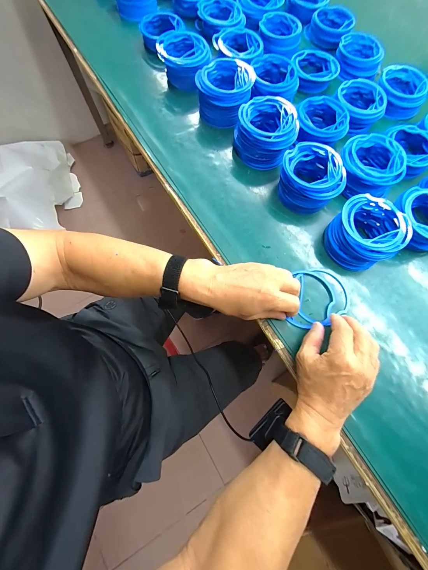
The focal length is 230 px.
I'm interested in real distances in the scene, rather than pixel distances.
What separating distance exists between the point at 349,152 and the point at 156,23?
0.543 metres

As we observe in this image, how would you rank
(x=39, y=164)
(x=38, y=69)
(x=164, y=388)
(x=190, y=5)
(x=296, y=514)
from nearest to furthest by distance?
1. (x=296, y=514)
2. (x=164, y=388)
3. (x=190, y=5)
4. (x=38, y=69)
5. (x=39, y=164)

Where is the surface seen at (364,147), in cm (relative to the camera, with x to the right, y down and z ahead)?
(28.1, -25.5, 43.6)

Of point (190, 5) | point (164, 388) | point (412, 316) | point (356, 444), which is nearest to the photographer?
point (356, 444)

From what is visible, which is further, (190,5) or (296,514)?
(190,5)

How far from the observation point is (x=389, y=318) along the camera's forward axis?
36.7 cm

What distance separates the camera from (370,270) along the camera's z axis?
393 mm

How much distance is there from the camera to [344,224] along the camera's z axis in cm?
36.7

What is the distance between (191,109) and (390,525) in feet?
3.327

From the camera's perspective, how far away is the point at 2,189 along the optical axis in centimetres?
117.3

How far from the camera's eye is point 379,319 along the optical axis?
367 millimetres

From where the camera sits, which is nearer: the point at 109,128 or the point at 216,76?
the point at 216,76

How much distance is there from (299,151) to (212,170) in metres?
0.156

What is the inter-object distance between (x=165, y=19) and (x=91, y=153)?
107.9 cm

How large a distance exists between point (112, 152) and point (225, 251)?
1.409m

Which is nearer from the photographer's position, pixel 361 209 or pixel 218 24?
pixel 361 209

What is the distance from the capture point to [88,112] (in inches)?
48.58

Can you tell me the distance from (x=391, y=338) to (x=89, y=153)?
1.685 meters

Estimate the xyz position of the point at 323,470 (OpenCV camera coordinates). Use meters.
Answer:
(0.121, 0.205, 0.259)

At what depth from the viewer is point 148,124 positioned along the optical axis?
480 millimetres

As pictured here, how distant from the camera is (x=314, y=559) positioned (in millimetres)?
579

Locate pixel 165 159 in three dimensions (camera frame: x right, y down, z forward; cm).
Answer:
(-9.4, -24.1, 45.1)

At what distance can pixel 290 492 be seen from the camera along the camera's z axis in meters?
0.248
